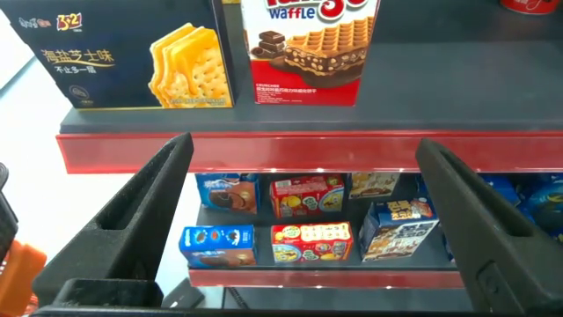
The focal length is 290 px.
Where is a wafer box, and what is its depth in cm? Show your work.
Pixel: (308, 35)
Edge pixels: (249, 52), (368, 52)
Apparent size = 368 - 249 = 119 px
True size ≈ 8.9 cm
Distance from the camera = focal length * true size / apparent size = 290 * 8.9 / 119 = 21.7 cm
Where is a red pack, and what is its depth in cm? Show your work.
Pixel: (308, 195)
Edge pixels: (271, 198), (343, 192)
Apparent size = sqrt((343 - 271)^2 + (198 - 192)^2) = 72 px
True size ≈ 13.6 cm
Distance from the camera = focal length * true size / apparent size = 290 * 13.6 / 72 = 54.8 cm
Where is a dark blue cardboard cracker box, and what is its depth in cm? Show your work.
Pixel: (215, 246)
Edge pixels: (179, 247), (253, 245)
Apparent size = sqrt((253 - 179)^2 + (247 - 245)^2) = 74 px
True size ≈ 12.5 cm
Distance from the camera = focal length * true size / apparent size = 290 * 12.5 / 74 = 49.0 cm
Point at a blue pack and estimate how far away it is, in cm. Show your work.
Pixel: (230, 190)
Edge pixels: (200, 193), (259, 193)
Apparent size = 259 - 200 = 59 px
True size ≈ 12.0 cm
Distance from the camera = focal length * true size / apparent size = 290 * 12.0 / 59 = 59.0 cm
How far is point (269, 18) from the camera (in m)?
0.196
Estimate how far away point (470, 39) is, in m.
0.292
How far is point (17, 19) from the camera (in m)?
0.199
